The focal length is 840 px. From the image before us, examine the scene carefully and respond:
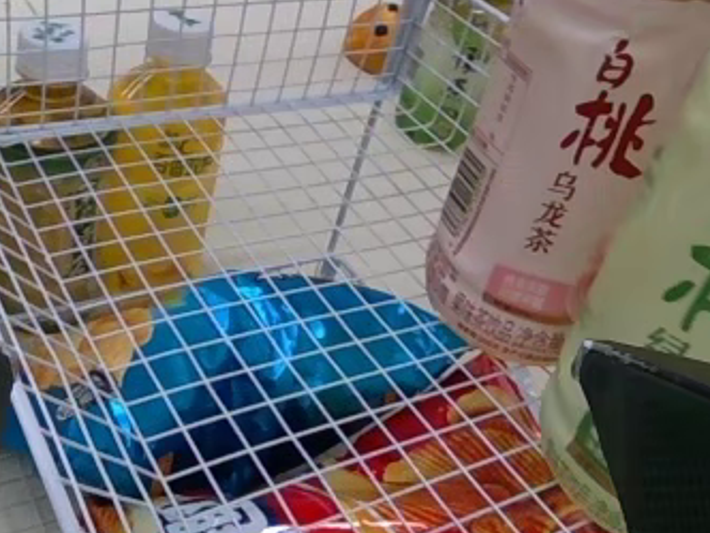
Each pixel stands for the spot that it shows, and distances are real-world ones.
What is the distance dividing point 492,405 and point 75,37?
0.718 ft

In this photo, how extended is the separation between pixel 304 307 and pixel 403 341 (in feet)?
0.134

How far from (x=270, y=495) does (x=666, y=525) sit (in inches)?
7.50

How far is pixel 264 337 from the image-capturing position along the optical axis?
30.3 centimetres

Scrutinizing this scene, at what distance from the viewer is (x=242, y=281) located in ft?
1.018

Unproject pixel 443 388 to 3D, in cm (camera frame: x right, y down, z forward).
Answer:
(3.3, 4.6, 32.5)

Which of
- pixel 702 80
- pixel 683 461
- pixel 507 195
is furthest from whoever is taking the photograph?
pixel 507 195

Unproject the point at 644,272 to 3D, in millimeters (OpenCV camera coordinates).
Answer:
(63, 2, 194)

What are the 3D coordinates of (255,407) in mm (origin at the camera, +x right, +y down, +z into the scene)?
(-35, 50, 292)

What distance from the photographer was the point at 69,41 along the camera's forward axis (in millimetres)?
326

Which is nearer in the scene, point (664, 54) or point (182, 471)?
point (664, 54)

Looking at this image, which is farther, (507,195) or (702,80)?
(507,195)

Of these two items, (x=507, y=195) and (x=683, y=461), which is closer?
(x=683, y=461)

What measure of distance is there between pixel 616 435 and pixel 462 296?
15.5 cm

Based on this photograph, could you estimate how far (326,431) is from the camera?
314mm

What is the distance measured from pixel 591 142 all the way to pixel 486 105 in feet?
0.101

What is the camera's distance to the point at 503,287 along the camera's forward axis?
246 millimetres

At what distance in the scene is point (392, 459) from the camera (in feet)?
0.992

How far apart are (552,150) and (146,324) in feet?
0.478

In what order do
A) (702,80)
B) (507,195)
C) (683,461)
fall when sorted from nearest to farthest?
(683,461)
(702,80)
(507,195)

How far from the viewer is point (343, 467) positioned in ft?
0.961

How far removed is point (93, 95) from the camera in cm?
35.4

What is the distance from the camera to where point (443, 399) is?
323 mm
